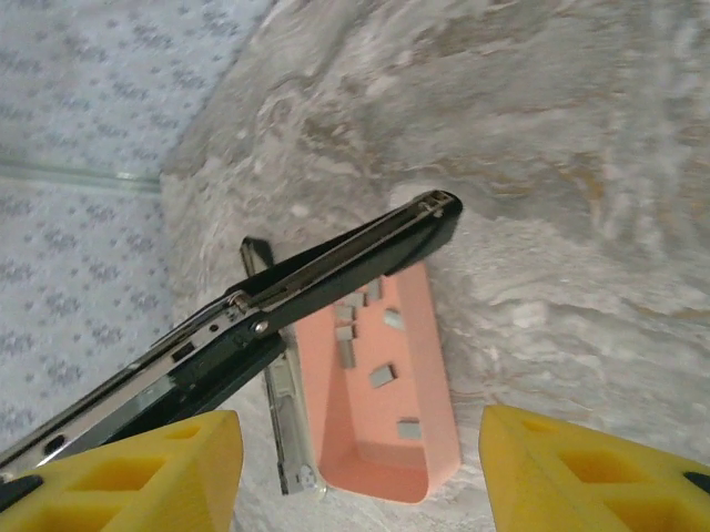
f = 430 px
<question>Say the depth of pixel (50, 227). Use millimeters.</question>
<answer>Approximately 753 mm.</answer>
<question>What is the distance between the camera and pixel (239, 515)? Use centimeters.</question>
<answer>I'd estimate 57.4 cm.</answer>
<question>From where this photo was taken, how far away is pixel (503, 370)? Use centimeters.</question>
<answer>Somewhere near 28.2 cm.</answer>
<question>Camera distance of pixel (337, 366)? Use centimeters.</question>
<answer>Pixel (337, 366) sits about 40.0 cm away.</answer>
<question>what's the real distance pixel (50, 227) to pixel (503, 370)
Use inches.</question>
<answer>I get 31.5 in.</answer>
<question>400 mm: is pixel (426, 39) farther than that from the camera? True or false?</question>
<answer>false</answer>
